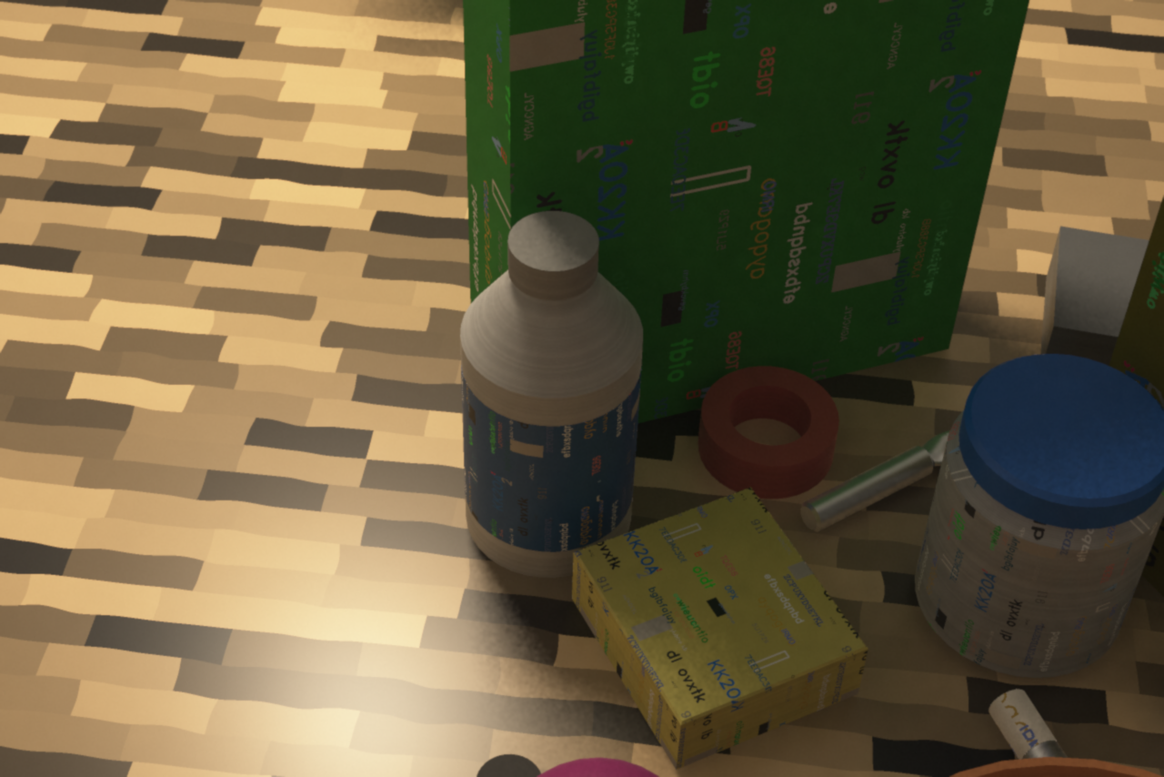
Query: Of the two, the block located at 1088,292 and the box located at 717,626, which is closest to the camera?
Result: The box
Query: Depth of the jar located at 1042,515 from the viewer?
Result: 60.5 cm
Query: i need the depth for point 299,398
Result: 75.4 cm
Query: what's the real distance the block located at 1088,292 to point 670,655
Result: 25.6 cm
